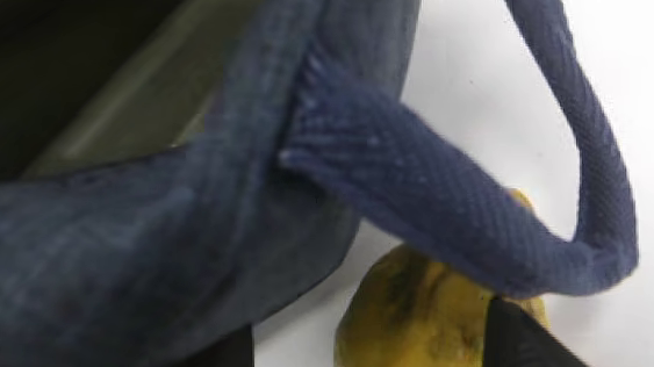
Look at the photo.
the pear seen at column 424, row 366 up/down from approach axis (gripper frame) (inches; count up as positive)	-1.0
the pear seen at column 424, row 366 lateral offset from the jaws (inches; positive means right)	+0.6
